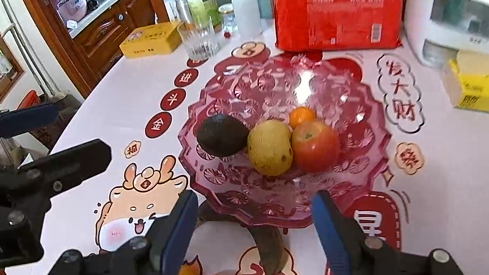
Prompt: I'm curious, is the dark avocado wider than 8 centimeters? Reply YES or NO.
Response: NO

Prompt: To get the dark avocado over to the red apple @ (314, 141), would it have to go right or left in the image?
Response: right

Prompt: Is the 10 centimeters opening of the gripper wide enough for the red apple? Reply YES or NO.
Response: YES

